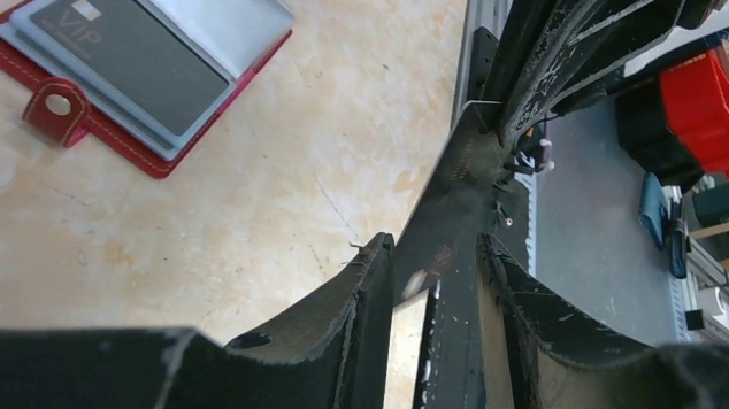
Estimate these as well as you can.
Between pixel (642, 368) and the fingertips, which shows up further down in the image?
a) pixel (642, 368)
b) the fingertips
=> a) pixel (642, 368)
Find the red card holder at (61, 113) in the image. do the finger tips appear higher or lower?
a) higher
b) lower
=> b) lower
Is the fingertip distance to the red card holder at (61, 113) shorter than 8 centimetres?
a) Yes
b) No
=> b) No
